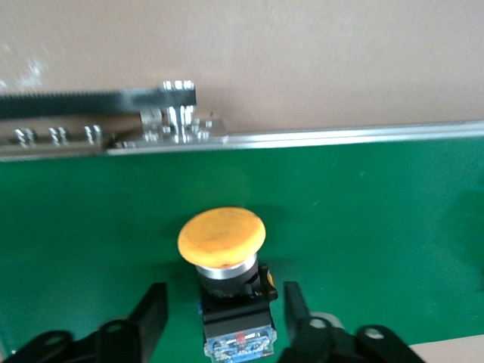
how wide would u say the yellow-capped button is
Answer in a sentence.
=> Width-wise, the yellow-capped button comes in at 4 centimetres.
